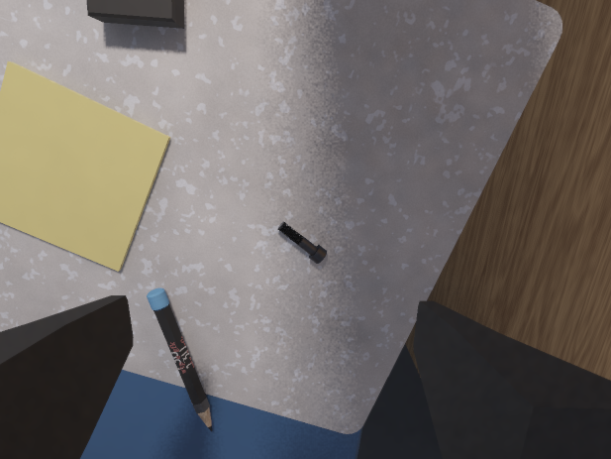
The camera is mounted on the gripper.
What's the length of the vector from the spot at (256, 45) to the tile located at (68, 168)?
114 mm
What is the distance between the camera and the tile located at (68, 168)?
199 mm
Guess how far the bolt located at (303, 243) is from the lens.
208 mm
